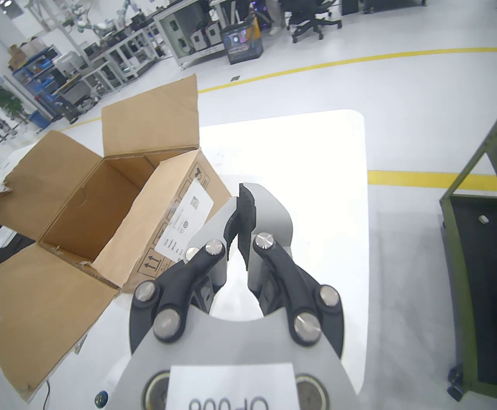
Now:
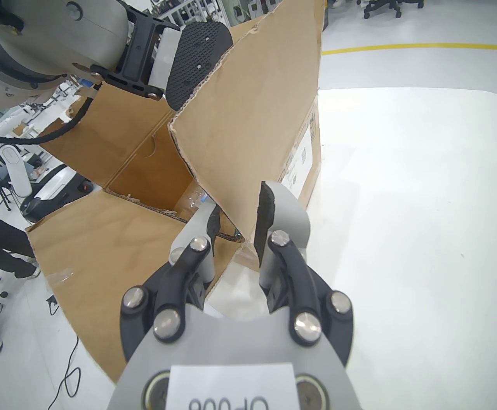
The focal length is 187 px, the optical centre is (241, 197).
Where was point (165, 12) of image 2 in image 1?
[113, 46]
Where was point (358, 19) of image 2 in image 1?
[289, 44]
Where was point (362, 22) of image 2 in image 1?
[292, 46]
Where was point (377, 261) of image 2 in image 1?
hidden
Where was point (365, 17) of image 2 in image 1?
[293, 41]
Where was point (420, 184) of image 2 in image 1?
[287, 192]
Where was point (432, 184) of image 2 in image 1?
[295, 191]
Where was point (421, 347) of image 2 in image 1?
hidden
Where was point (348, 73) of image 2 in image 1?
[282, 94]
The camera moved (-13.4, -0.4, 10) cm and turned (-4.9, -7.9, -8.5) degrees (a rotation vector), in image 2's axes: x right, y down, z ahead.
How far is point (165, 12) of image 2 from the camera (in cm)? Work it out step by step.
In image 1: (113, 46)
Lens distortion: too large to triangulate
Depth ≈ 385.1 cm
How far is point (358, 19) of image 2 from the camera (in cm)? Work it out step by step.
In image 1: (289, 44)
Lens distortion: too large to triangulate
Depth ≈ 201.4 cm
